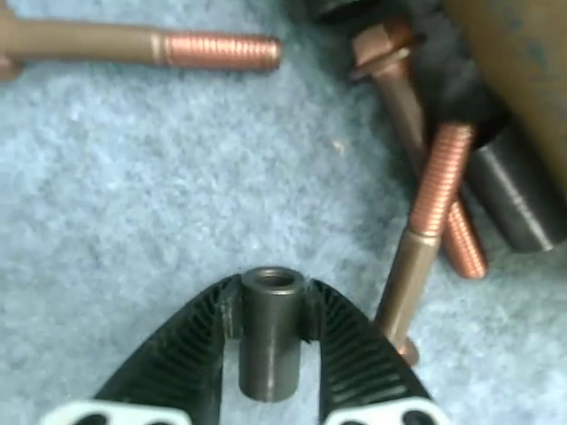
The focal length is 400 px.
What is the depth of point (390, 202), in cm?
11.0
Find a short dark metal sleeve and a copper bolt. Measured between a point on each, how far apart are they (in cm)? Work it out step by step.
Short dark metal sleeve: pixel (272, 289), depth ~ 10.3 cm
Copper bolt: pixel (420, 239), depth ~ 10.3 cm
Difference in the image plane ~ 4.0 cm
Depth difference = 10.3 - 10.3 = 0.0 cm
Total distance = sqrt(difference in the image plane**2 + depth difference**2) = sqrt(4.0**2 + 0.0**2) = 4.0 cm
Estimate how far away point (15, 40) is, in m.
0.087
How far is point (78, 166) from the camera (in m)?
0.105
